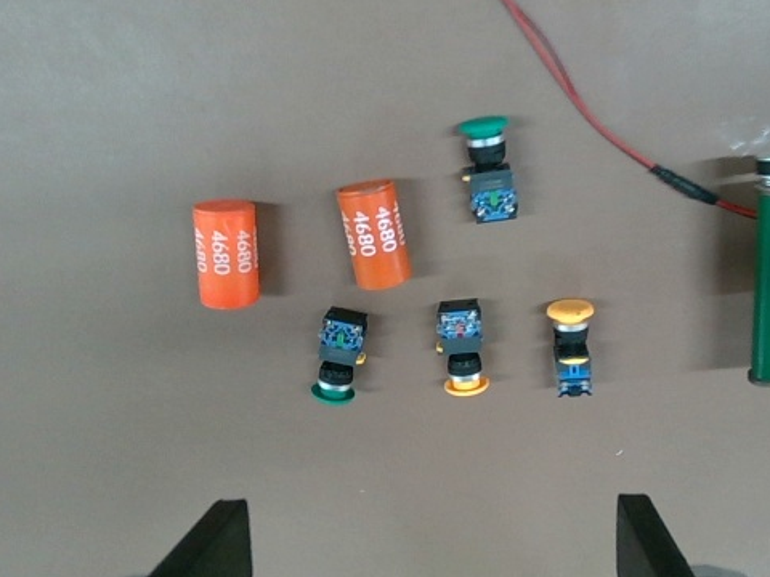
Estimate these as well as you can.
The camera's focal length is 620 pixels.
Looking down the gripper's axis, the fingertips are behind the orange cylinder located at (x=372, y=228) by 12.5 inches.
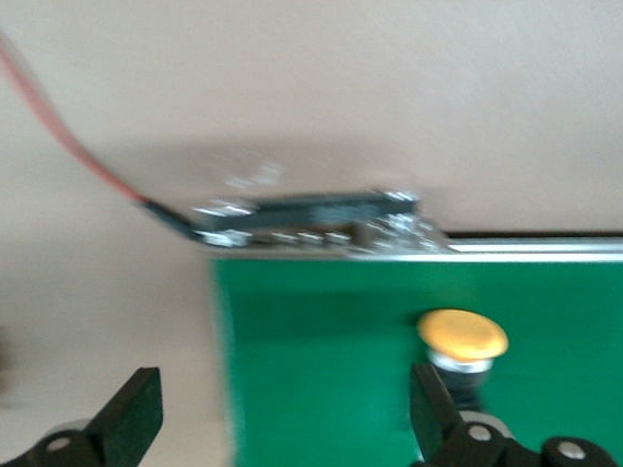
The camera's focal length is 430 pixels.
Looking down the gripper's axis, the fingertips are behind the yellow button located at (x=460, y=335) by 2.3 inches.
